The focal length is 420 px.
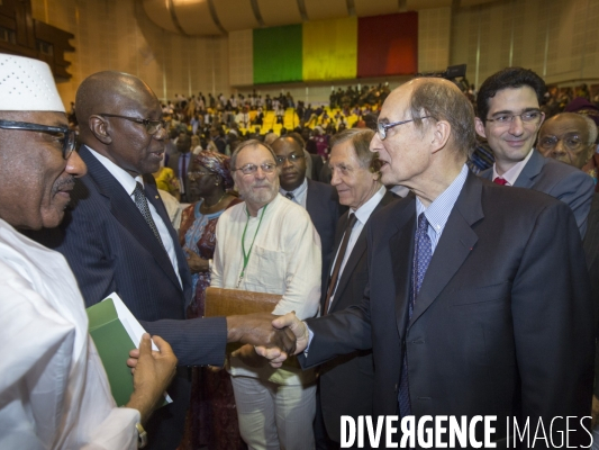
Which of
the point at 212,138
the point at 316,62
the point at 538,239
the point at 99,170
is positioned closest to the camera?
the point at 538,239

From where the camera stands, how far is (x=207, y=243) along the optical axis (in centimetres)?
364

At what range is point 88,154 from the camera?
1.96 metres

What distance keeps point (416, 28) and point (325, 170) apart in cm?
1638

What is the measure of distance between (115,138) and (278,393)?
1840 mm

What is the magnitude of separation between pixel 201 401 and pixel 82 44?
2006cm

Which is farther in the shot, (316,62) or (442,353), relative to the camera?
(316,62)

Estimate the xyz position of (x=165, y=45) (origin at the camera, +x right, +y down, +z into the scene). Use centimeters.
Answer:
(-720, -965, 2246)

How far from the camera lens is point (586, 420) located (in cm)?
159

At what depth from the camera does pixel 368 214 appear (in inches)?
109

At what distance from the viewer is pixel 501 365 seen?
1.58m

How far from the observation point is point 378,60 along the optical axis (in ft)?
67.5

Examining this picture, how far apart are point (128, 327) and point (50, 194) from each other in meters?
0.50

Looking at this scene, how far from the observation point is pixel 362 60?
20891mm

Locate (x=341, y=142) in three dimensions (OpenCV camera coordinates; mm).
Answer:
(297, -590, 2995)

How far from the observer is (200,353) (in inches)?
73.4

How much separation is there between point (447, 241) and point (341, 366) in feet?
3.78

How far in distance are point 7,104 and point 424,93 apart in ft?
4.91

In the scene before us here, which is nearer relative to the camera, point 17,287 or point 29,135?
point 17,287

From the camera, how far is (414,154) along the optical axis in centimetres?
180

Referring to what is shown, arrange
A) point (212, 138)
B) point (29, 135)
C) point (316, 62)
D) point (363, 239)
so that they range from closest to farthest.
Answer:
point (29, 135)
point (363, 239)
point (212, 138)
point (316, 62)

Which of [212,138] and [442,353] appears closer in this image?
[442,353]

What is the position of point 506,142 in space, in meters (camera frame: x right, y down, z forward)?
(1.21, -0.48, 2.45)
